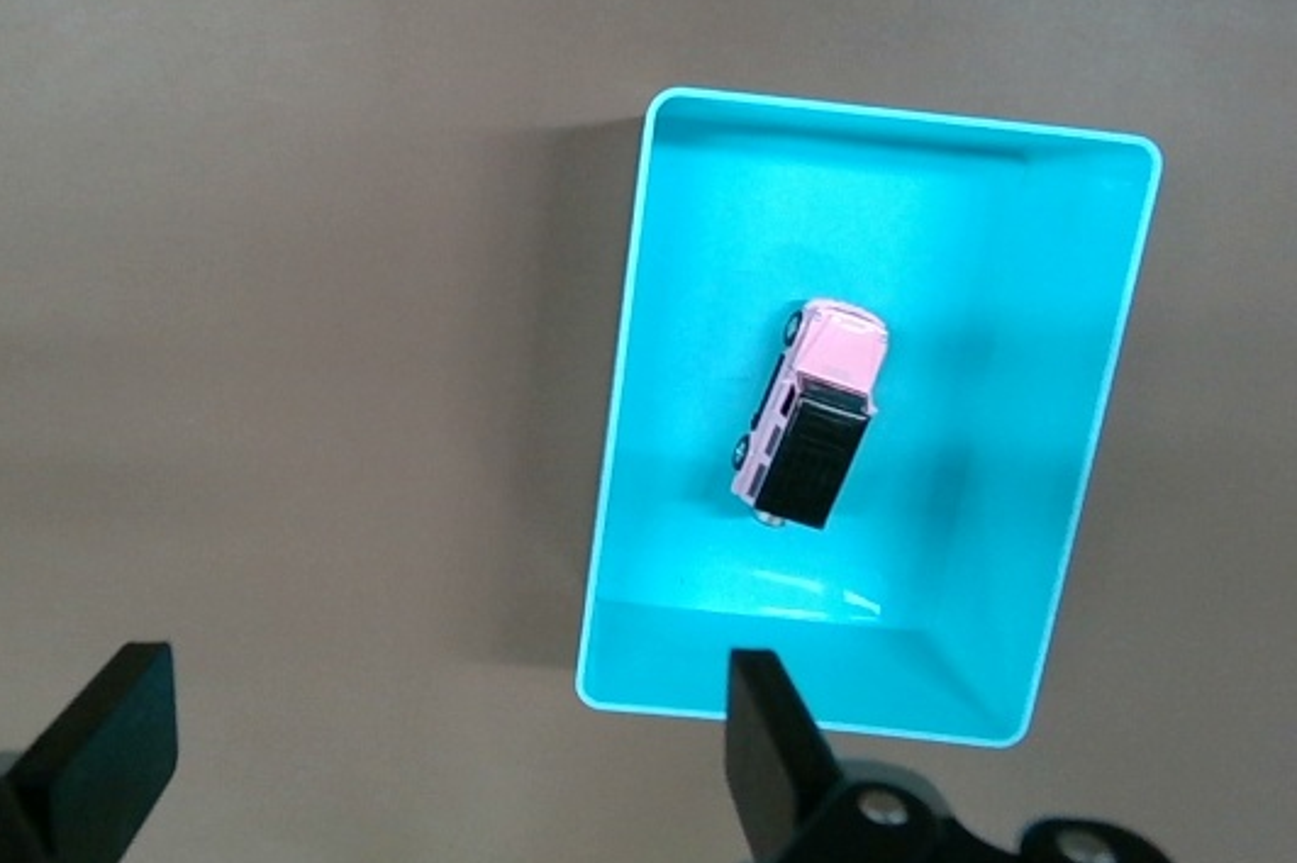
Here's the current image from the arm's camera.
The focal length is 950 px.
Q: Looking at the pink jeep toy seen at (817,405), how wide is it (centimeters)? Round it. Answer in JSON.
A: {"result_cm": 6}
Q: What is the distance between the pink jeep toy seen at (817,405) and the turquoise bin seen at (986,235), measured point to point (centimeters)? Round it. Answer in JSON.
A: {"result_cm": 15}
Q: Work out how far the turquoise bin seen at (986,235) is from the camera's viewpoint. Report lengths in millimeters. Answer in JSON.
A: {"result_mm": 541}
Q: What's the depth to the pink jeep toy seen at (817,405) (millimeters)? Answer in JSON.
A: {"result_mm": 510}
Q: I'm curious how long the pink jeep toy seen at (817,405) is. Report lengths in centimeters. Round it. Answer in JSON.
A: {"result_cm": 13}
